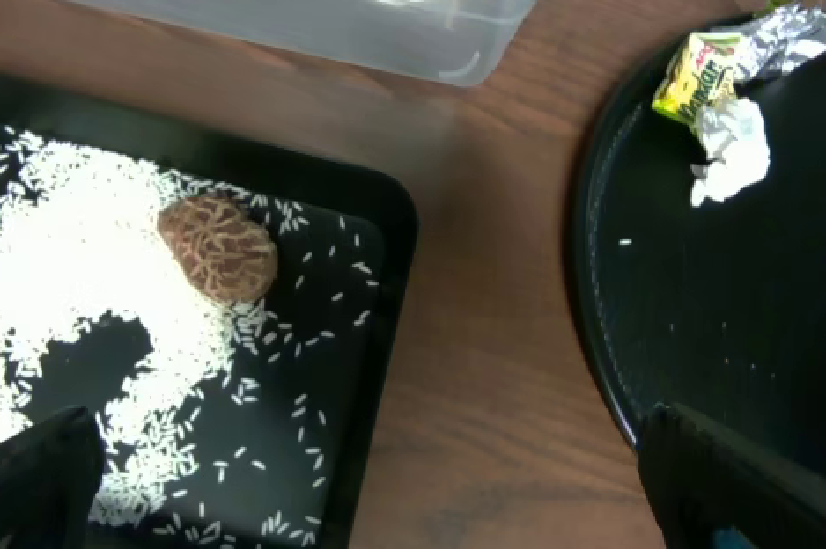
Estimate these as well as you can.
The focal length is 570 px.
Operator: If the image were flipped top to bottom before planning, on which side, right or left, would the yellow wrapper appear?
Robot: Right.
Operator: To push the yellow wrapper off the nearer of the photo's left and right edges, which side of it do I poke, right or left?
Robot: Left.
